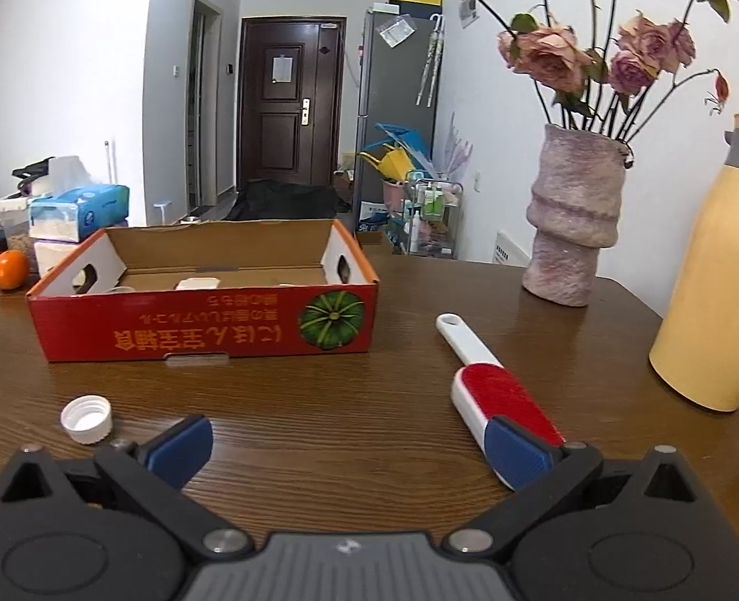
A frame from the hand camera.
Going straight from the lint brush seen at (494, 392) to point (628, 49) covers 15.6 inches.
The cardboard box seen at (203, 336) and point (167, 158) are 120.8 inches apart.
The distance from point (56, 32) to point (310, 449) is 135.2 inches.
When point (90, 194) and the cardboard box seen at (203, 336) are compared by camera distance, the farther is point (90, 194).
Along the camera's viewing axis, the lint brush seen at (494, 392) is 12.0 inches out.
Checking point (628, 49) against point (487, 505), the farther from the camera turns out to be point (628, 49).
Point (90, 194) and point (487, 505) are 23.0 inches apart.
Depth comparison of point (313, 312) and point (167, 158): the farther is point (167, 158).
